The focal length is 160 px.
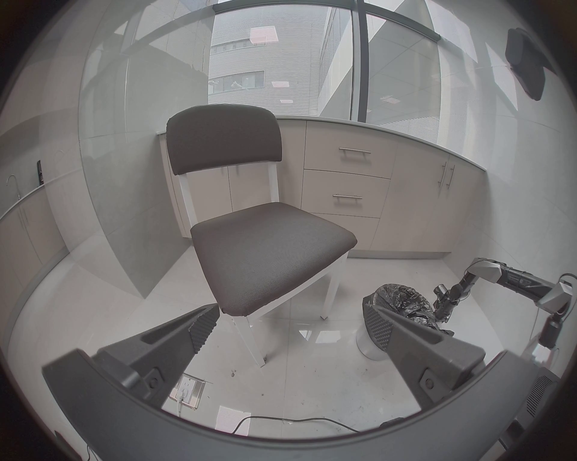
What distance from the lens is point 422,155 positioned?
1.922ft

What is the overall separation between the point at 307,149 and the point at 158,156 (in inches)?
31.60

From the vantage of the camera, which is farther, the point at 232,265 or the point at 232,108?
the point at 232,108

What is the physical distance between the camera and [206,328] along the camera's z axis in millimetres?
75

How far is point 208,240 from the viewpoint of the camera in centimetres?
36.0

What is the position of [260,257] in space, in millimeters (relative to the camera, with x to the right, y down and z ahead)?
(-56, 51, 308)

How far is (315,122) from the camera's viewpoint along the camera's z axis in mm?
579

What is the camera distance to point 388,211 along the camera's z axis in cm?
76.4

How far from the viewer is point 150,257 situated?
673 mm

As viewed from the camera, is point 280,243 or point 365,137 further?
point 365,137

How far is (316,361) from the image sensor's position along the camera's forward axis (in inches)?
18.48

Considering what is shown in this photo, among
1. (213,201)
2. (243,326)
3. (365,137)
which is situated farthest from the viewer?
(213,201)

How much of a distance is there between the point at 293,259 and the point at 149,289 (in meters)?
0.90

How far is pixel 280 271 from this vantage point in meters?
0.28

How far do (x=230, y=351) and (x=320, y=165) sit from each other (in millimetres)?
879

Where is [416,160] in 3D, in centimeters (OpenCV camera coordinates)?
(65.9, -36.7, 60.3)

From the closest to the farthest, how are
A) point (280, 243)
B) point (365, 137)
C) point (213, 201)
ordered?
point (280, 243), point (365, 137), point (213, 201)

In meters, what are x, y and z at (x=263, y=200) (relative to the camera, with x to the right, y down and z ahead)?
(-0.129, -0.162, 0.794)

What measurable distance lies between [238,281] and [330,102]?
1260 millimetres

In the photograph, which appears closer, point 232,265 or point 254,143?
point 232,265

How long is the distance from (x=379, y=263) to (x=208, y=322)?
1127 mm

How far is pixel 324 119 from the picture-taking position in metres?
0.56

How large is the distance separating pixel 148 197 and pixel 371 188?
45.67 inches
